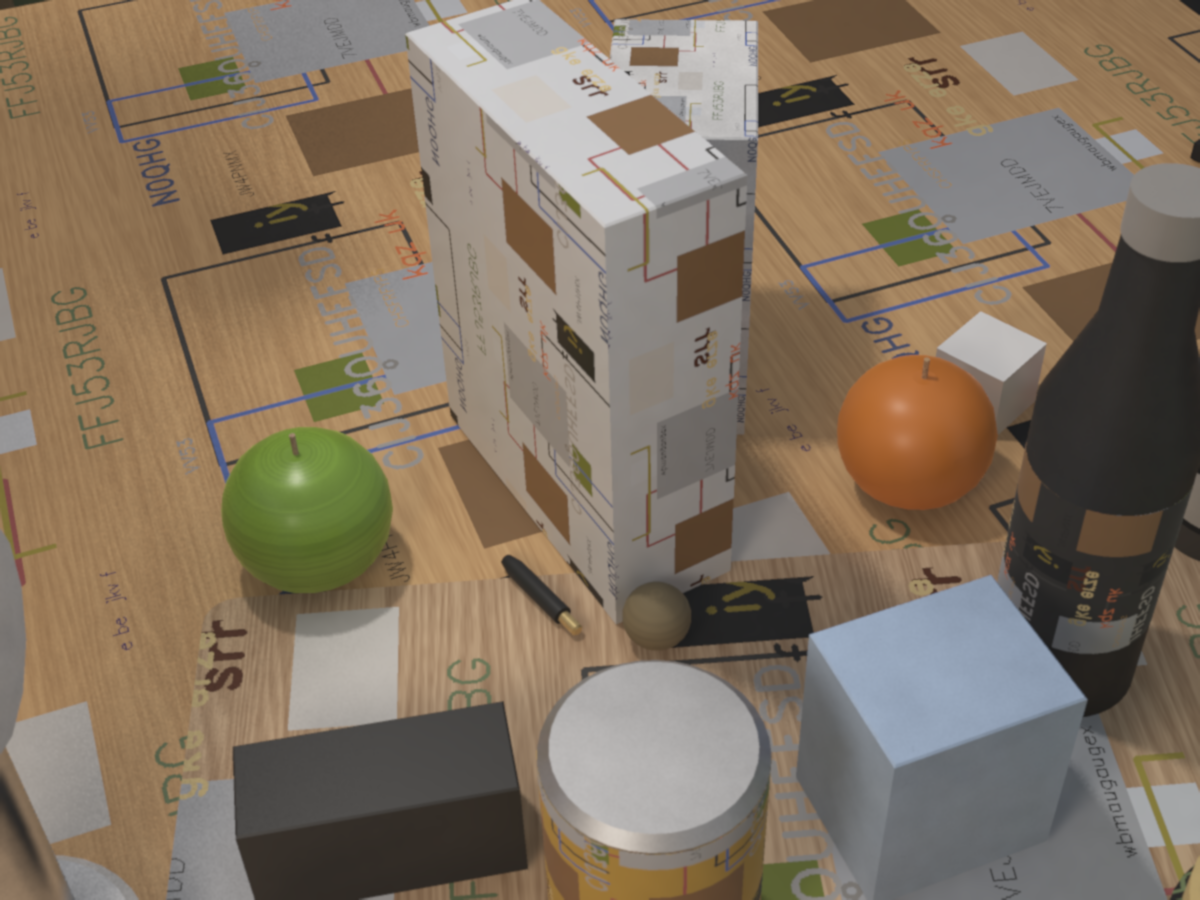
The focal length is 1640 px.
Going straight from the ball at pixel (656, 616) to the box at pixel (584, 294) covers 0.147 meters.
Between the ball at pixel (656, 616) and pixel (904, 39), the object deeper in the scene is pixel (904, 39).
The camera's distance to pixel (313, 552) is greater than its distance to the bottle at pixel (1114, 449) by 0.114 meters.
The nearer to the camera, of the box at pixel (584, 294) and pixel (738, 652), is the box at pixel (584, 294).
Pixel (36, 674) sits 0.684 meters from the camera.
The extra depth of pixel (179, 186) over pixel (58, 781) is 0.299 meters.
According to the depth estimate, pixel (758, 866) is 0.535 meters from the camera.
